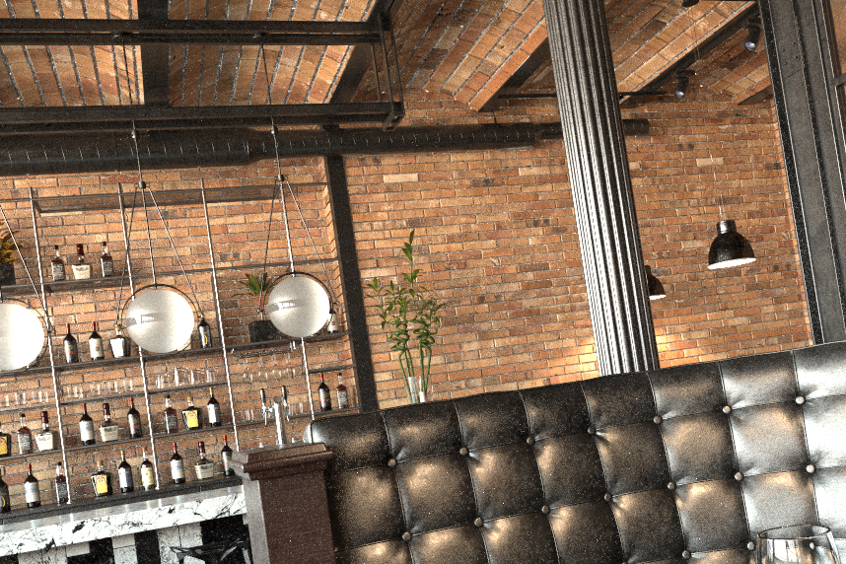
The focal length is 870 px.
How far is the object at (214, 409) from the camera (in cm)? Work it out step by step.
Endpoints: (210, 387), (214, 427)
Physical size ≈ 29.2 cm
Size in the image = √((214 − 210)² + (427 − 387)²) = 40 px
Depth = focal length × physical size ÷ size in the image = 870 × 29.2 ÷ 40 = 635.1 cm
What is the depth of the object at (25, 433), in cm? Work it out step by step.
Endpoints: (21, 411), (25, 454)
Physical size ≈ 29.2 cm
Size in the image = √((25 − 21)² + (454 − 411)²) = 43 px
Depth = focal length × physical size ÷ size in the image = 870 × 29.2 ÷ 43 = 590.8 cm
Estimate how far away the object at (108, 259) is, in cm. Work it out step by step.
Endpoints: (103, 241), (108, 277)
Physical size ≈ 26.3 cm
Size in the image = √((108 − 103)² + (277 − 241)²) = 36 px
Depth = focal length × physical size ÷ size in the image = 870 × 26.3 ÷ 36 = 635.6 cm
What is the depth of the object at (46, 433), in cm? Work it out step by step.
Endpoints: (42, 410), (52, 450)
Physical size ≈ 28.0 cm
Size in the image = √((52 − 42)² + (450 − 410)²) = 41 px
Depth = focal length × physical size ÷ size in the image = 870 × 28.0 ÷ 41 = 594.1 cm
